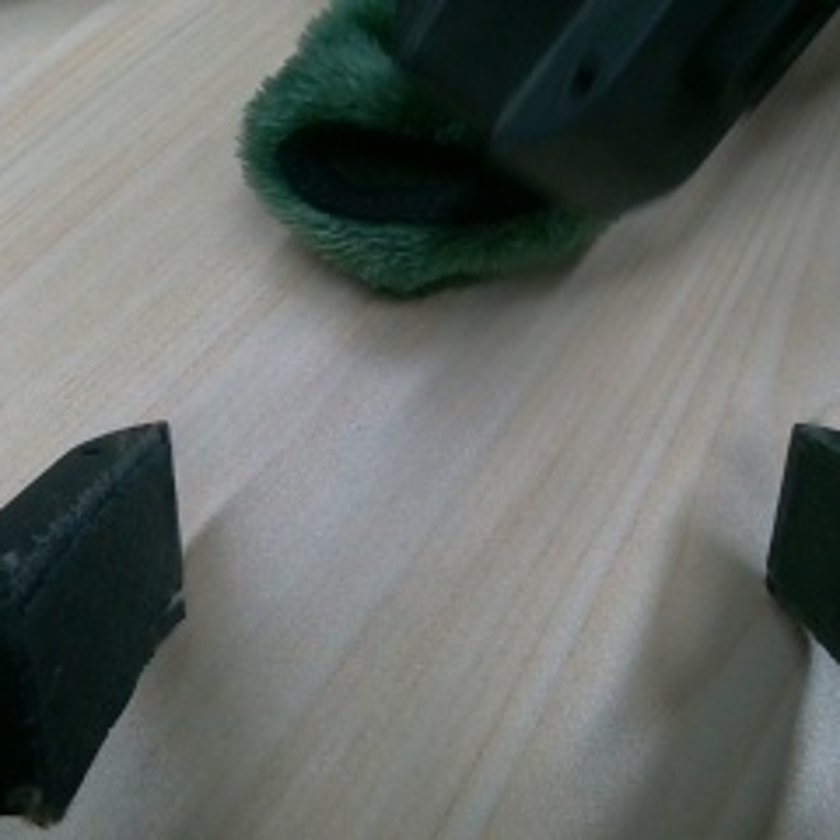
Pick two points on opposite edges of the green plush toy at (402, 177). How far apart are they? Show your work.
Physical size ≈ 4.3 cm
Opposite edges: (291, 62), (493, 271)
Size in pixels = √((493 - 291)² + (271 - 62)²) = 291 px
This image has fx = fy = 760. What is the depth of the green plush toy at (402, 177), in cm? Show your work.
Depth = focal length · physical size / size in pixels = 760 · 4.3 / 291 = 11.2 cm
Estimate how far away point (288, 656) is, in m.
0.099
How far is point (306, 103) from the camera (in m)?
0.109
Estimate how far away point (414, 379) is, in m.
0.119
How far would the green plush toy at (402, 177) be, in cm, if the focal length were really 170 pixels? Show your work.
Depth = focal length · physical size / size in pixels = 170 · 4.3 / 291 = 2.5 cm
